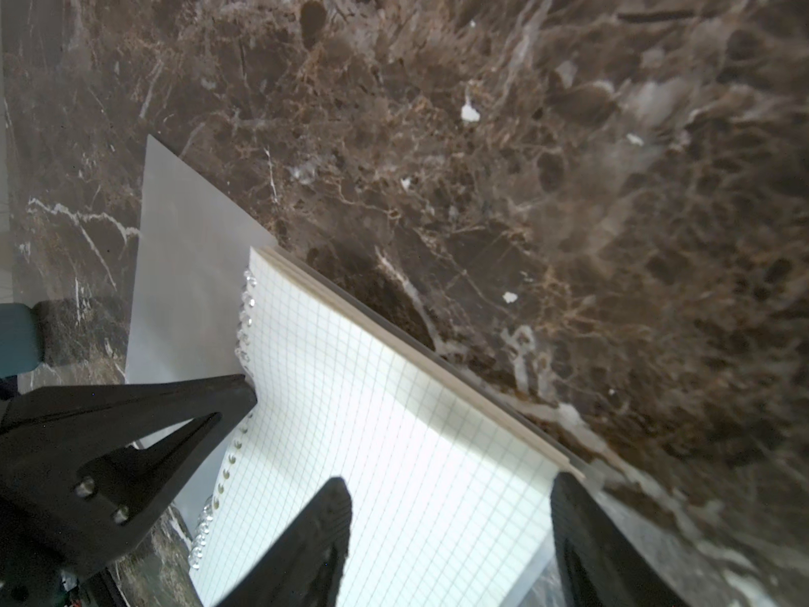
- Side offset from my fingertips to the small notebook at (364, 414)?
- Left 34 millimeters
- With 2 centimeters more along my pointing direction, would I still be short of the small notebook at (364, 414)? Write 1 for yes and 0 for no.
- 1
